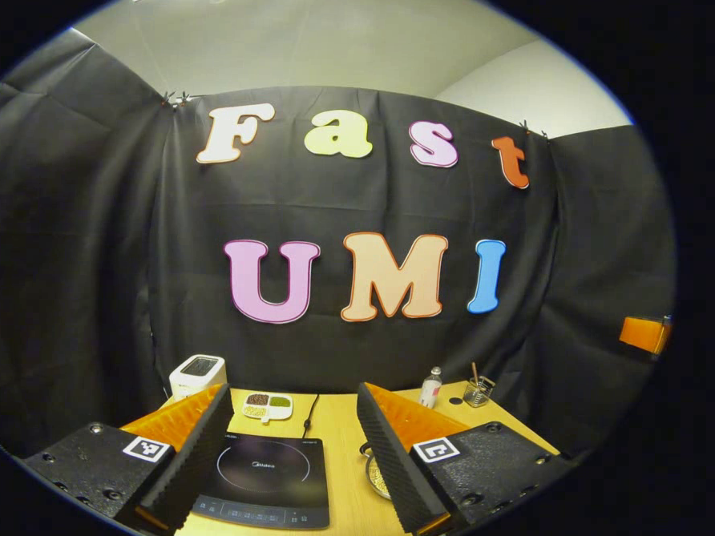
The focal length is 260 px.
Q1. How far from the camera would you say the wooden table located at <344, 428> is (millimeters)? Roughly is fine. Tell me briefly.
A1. About 602 mm.

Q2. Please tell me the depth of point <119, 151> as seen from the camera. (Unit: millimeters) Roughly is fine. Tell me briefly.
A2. 460 mm from the camera.

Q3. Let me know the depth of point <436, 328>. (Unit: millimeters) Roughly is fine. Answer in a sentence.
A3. The camera is 850 mm from point <436, 328>.

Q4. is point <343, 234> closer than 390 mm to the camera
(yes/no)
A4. No

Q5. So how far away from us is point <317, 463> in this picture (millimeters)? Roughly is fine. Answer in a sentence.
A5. Point <317, 463> sits about 400 mm away.

